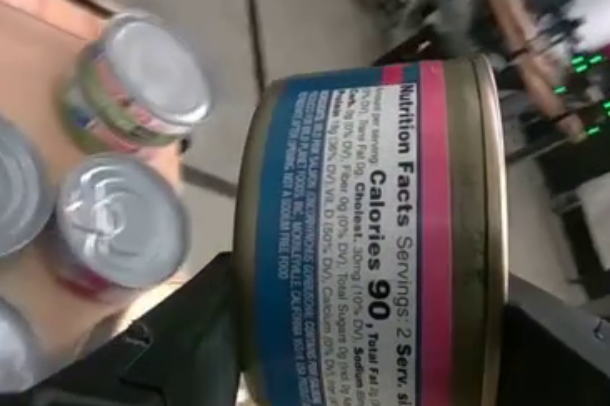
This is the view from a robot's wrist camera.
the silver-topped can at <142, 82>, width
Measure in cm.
approximately 7.5 cm

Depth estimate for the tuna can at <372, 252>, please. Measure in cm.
approximately 8.5 cm

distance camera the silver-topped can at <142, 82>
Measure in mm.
approximately 325 mm

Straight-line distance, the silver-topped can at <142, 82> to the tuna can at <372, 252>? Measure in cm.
approximately 27.4 cm

